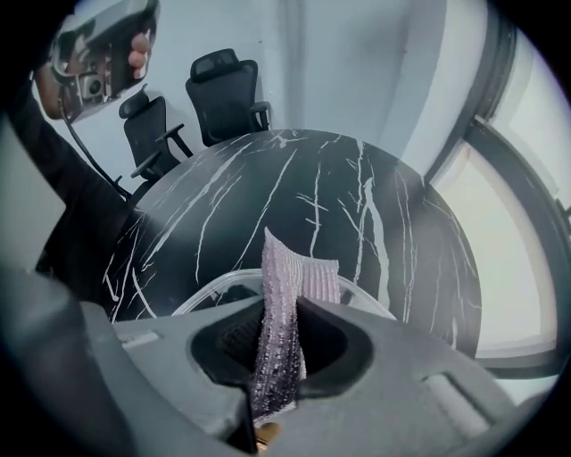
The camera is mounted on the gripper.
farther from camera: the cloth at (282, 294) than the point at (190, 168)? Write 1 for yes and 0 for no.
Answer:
0
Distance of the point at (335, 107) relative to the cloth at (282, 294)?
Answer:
682 mm
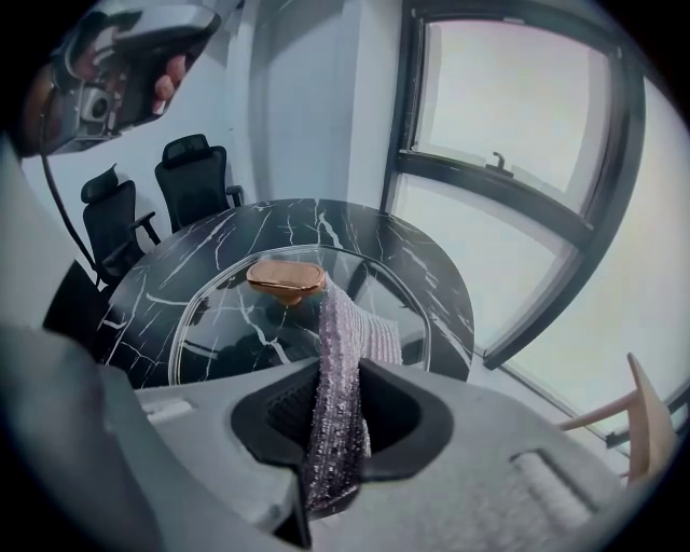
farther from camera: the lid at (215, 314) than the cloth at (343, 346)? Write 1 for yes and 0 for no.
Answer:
1
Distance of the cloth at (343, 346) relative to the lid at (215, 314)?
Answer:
184 mm
